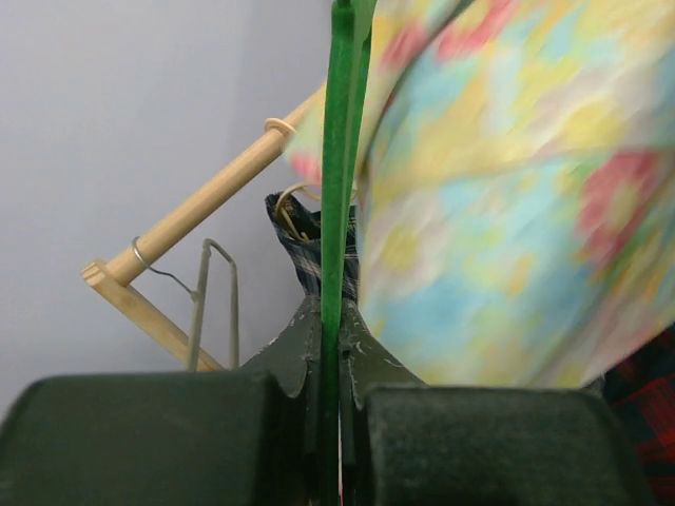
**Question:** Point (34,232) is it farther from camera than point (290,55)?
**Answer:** No.

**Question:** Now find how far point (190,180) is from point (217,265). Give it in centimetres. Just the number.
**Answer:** 15.7

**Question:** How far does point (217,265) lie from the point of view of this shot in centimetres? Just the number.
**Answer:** 75.1

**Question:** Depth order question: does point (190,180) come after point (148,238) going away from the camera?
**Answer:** Yes.

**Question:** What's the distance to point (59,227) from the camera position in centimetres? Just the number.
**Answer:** 60.5

